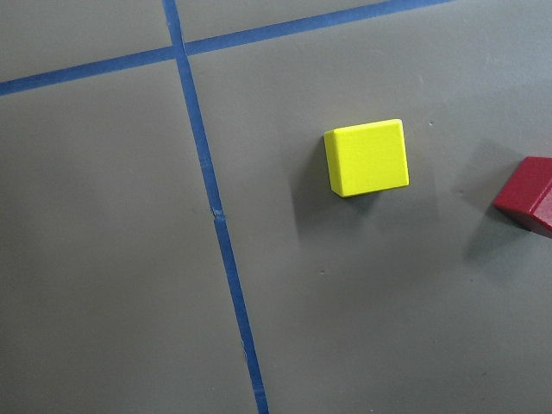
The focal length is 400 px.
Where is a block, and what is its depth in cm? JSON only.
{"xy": [366, 153], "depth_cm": 28.4}
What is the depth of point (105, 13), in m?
0.31
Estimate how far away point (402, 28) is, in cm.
31.9
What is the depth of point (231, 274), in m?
0.34
